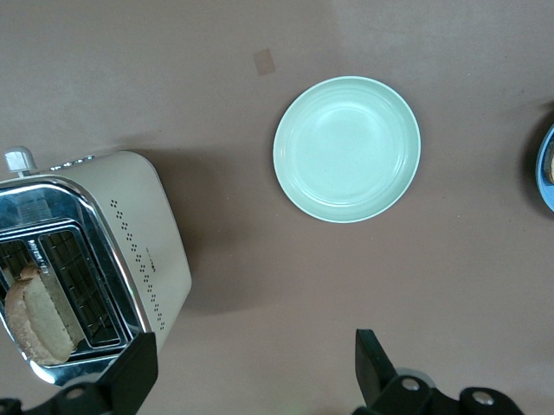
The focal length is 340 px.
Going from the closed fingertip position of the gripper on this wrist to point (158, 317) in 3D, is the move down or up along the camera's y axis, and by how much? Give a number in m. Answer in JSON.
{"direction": "down", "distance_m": 0.065}

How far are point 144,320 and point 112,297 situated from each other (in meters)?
0.043

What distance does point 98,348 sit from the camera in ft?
1.232

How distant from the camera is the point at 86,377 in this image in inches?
14.88

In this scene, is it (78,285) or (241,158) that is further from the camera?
(241,158)

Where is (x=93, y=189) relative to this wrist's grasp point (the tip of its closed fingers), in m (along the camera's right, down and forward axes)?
(-0.175, -0.083, 0.168)

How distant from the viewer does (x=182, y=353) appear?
23.68 inches

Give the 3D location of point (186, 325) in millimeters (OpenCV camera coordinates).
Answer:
(-162, 199, 581)

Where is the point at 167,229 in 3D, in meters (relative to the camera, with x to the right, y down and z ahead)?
(-0.156, 0.026, 0.465)

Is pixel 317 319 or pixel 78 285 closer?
pixel 78 285

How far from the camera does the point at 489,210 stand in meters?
0.506

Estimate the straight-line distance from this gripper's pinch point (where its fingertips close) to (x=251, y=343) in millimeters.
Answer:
464

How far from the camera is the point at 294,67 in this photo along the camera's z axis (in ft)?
1.455

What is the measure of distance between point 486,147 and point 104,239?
19.87 inches

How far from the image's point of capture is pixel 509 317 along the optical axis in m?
0.570

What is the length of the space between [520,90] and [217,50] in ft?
1.345

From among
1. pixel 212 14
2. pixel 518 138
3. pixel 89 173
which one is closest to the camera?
pixel 89 173

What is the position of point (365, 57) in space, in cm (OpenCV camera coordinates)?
(11.3, -20.2, 43.9)

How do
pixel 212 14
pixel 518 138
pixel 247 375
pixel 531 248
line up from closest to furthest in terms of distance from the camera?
pixel 212 14 < pixel 518 138 < pixel 531 248 < pixel 247 375

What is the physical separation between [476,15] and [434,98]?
0.106 meters

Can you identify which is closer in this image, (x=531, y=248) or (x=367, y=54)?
(x=367, y=54)

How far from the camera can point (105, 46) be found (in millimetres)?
437

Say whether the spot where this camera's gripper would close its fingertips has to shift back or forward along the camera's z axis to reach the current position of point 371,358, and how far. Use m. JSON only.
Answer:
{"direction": "back", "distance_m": 0.042}

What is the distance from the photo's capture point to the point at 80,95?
0.457 meters

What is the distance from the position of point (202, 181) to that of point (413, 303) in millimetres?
398

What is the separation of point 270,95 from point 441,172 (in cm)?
27.1

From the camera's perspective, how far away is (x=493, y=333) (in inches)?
22.84
